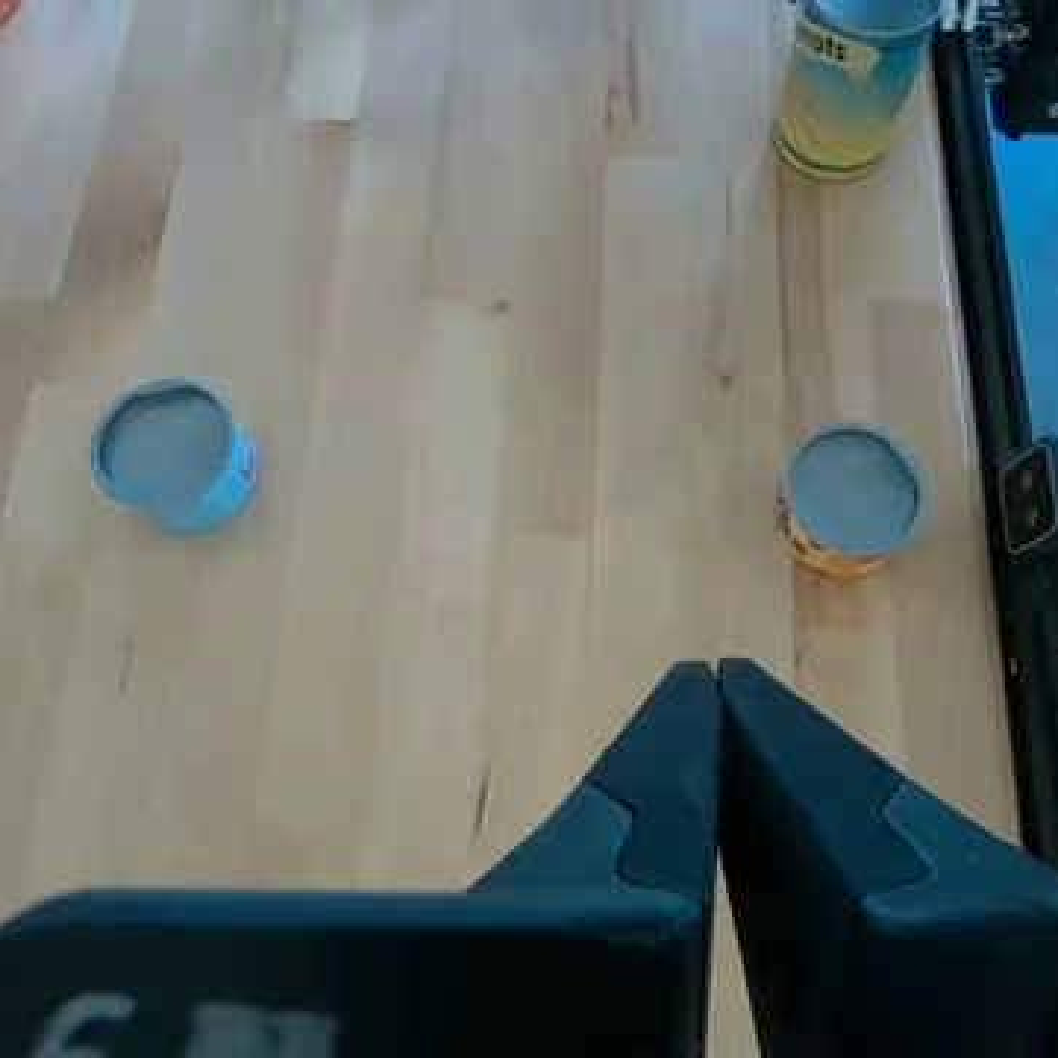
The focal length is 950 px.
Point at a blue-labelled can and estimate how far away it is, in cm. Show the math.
Position in the image: (174, 454)
Edges: (109, 409), (246, 500)
Size in the image = √((246 − 109)² + (500 − 409)²) = 164 px
Physical size ≈ 7.3 cm
Distance from the camera = focal length × physical size / size in the image = 950 × 7.3 / 164 = 42.3 cm
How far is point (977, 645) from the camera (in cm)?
44.3
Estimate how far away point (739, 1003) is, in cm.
38.7
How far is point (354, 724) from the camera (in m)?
0.423
